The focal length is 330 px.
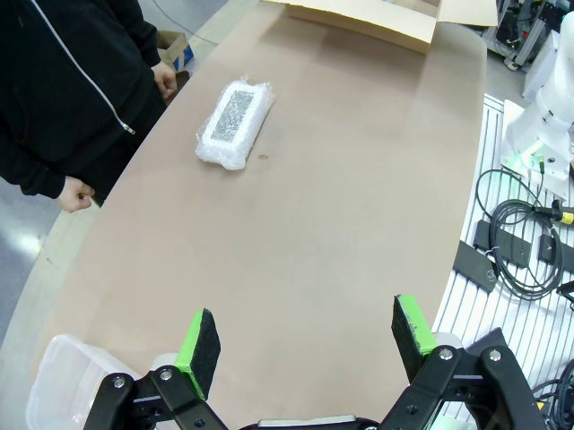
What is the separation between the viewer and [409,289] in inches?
17.89

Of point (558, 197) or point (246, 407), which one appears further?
point (558, 197)

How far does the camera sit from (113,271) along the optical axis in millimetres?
492

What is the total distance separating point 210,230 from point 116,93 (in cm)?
36.6

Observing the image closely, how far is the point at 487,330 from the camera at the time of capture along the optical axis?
548 mm

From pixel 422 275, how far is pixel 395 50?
486 mm

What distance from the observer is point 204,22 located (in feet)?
6.861

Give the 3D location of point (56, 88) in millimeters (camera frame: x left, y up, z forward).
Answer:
(423, 241, 459)

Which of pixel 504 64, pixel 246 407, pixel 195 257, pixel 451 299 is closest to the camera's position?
pixel 246 407

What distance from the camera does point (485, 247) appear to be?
59.3cm

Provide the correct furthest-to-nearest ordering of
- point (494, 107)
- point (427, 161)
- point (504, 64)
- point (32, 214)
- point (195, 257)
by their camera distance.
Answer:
point (504, 64) → point (32, 214) → point (494, 107) → point (427, 161) → point (195, 257)

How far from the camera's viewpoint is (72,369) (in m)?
0.395

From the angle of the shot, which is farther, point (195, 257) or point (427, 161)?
point (427, 161)

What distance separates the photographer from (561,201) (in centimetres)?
61.3

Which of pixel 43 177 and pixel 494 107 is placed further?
pixel 494 107

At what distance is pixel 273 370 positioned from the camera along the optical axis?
0.428m

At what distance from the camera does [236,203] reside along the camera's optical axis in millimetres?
520

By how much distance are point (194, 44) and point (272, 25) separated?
5.270ft

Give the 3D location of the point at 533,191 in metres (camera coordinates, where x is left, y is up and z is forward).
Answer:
(-0.611, 0.067, 0.635)

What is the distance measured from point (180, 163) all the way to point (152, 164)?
5.9cm

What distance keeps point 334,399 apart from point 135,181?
1.624 ft

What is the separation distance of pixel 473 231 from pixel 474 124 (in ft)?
0.751

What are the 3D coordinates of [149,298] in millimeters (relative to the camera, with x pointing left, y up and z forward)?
(217, -128, 474)
